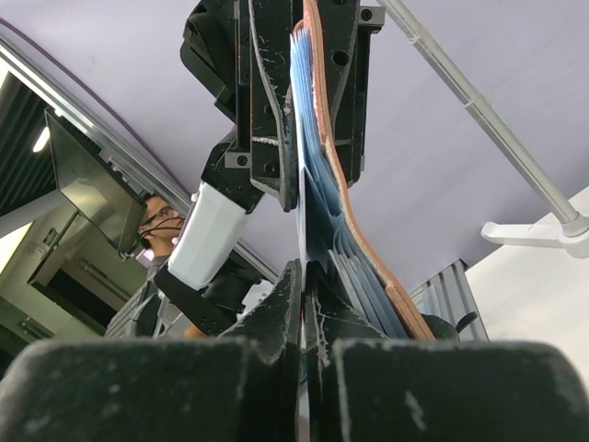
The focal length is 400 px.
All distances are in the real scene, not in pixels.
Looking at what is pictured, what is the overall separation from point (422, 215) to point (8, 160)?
4025 mm

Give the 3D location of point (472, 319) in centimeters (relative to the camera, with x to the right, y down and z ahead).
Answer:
(25.9, 14.4, 56.6)

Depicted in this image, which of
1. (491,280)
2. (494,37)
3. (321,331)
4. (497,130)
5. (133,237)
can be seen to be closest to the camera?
(321,331)

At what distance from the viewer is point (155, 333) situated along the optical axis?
59.2cm

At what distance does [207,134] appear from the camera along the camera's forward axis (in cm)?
72.5

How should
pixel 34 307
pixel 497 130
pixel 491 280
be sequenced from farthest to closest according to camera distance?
1. pixel 34 307
2. pixel 491 280
3. pixel 497 130

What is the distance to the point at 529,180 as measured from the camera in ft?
1.638

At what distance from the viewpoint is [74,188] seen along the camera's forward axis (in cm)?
78.0

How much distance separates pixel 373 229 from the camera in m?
0.750

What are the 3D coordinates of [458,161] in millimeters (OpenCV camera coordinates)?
(278, -100, 661)

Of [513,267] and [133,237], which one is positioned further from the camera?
[133,237]

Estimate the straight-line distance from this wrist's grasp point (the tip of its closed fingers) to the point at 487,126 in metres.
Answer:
0.427

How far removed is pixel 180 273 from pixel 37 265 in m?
5.546

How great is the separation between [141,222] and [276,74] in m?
0.564

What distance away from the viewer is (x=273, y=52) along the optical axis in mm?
186

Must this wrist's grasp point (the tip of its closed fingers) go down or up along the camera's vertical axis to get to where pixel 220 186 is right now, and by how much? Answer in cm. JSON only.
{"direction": "up", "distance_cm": 4.8}

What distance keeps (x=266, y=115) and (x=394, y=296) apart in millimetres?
132

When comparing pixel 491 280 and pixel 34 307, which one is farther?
pixel 34 307

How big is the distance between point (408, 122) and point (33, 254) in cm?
560.2

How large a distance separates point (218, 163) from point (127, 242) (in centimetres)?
54.6

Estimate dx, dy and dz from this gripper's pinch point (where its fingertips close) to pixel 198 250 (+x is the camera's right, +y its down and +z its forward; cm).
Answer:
(-10.9, 1.5, 29.1)

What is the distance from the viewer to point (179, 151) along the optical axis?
75.2 cm

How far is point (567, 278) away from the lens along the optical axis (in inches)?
20.00

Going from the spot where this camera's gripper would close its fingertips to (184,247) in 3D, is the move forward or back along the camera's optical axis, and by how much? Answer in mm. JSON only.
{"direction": "forward", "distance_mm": 295}

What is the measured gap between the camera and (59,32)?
69.9cm

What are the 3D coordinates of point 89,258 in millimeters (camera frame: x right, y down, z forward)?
(-2667, 487, 5258)

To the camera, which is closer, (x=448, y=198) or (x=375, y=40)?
(x=375, y=40)
